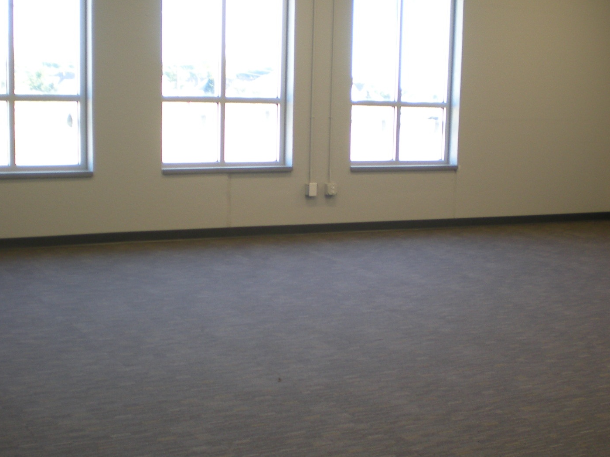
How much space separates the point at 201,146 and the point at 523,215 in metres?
3.86

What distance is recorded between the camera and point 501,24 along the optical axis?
31.4ft

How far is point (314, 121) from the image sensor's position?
877 centimetres

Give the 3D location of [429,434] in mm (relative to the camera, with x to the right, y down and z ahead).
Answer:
(514, 851, 3609)

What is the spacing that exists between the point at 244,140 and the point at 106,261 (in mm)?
2148

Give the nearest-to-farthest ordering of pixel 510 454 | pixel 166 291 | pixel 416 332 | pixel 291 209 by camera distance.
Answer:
pixel 510 454, pixel 416 332, pixel 166 291, pixel 291 209

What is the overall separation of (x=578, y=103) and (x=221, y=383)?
7381 millimetres

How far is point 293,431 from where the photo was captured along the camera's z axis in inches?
142

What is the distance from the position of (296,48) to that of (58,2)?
2.22m

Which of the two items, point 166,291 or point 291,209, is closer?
point 166,291

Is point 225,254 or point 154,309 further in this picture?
point 225,254

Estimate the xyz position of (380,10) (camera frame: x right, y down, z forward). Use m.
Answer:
(0.78, -2.22, 9.07)

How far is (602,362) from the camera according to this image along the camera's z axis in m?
4.66

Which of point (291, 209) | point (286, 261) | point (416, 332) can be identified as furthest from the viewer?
point (291, 209)

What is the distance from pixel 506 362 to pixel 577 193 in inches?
247

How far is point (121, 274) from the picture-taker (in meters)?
6.64

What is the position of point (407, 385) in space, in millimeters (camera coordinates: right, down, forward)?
(496, 757, 4219)

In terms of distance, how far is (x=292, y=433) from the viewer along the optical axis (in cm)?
359

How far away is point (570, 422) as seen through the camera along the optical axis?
3757 mm

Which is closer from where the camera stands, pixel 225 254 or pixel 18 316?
pixel 18 316

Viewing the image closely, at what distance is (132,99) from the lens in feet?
26.2

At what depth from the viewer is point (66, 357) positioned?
4.57 meters

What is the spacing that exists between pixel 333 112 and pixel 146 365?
4.90m
